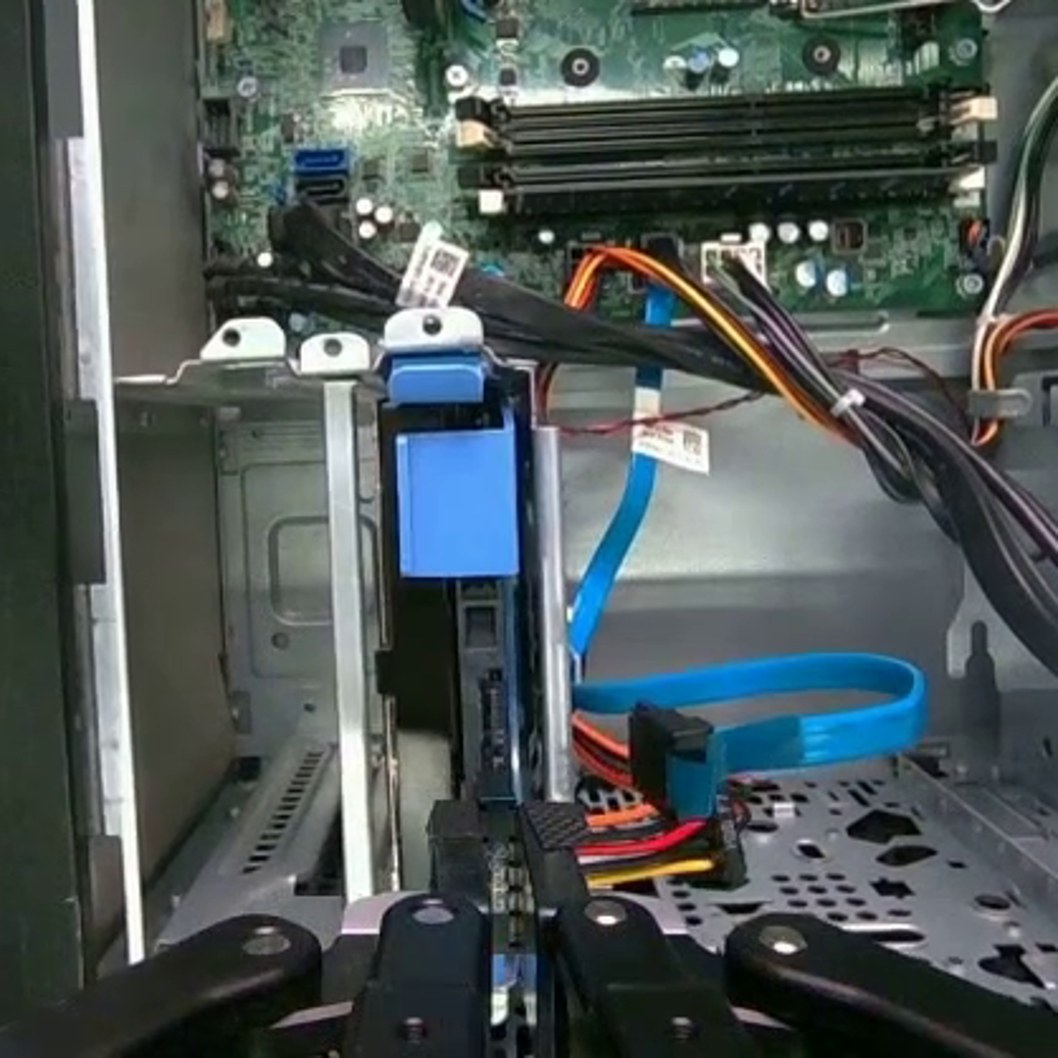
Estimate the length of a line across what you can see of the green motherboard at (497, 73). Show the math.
Actual size ≈ 24.3 cm
Endpoints: (203, 70), (980, 79)
Size in pixels = √((980 − 203)² + (79 − 70)²) = 777 px
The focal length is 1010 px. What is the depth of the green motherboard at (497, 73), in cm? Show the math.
Distance = focal length × actual size / size in pixels = 1010 × 24.3 / 777 = 31.6 cm
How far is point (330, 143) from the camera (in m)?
0.318
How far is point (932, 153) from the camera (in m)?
0.302
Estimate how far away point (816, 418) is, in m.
0.265
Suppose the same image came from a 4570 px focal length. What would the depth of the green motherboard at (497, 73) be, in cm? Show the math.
Distance = focal length × actual size / size in pixels = 4570 × 24.3 / 777 = 142.9 cm
